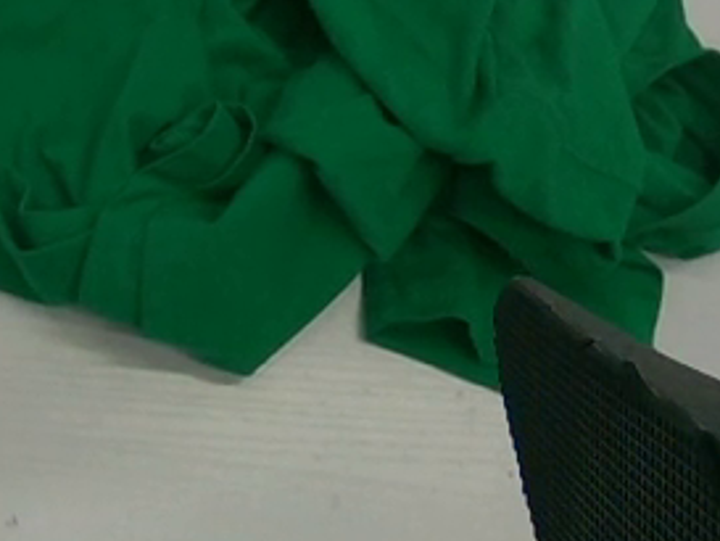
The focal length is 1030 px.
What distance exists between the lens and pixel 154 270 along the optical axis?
0.351 metres

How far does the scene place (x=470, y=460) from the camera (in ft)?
1.372

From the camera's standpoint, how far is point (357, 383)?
411mm

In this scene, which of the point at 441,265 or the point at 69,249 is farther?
the point at 441,265

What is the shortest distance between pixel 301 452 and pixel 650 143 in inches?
8.06

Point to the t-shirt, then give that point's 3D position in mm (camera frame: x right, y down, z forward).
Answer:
(267,109), at (-35, -61, 387)

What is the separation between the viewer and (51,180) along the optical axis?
1.241ft

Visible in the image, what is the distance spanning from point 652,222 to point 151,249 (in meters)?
0.203

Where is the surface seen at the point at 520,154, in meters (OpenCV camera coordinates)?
(0.056, -0.042, 0.372)

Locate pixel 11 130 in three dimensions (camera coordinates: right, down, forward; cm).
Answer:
(-13.4, -5.4, 38.1)

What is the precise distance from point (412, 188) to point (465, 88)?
0.042 metres

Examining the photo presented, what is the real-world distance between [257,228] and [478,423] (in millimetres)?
126

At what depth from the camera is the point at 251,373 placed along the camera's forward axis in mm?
388

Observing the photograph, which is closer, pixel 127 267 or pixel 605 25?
pixel 127 267

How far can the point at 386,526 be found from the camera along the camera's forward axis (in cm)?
40.0

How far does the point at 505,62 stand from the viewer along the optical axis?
1.264 ft

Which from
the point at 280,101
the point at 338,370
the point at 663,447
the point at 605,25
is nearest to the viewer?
the point at 663,447

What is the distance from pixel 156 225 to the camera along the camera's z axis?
1.167ft
